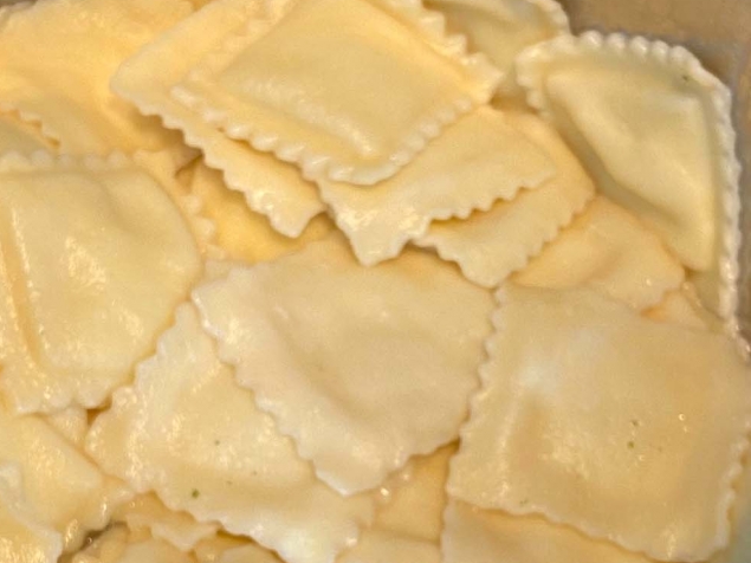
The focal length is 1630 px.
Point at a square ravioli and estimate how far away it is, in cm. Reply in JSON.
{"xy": [337, 72], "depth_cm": 33.3}
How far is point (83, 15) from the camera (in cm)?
34.3
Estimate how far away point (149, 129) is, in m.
0.34
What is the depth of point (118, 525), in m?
0.31
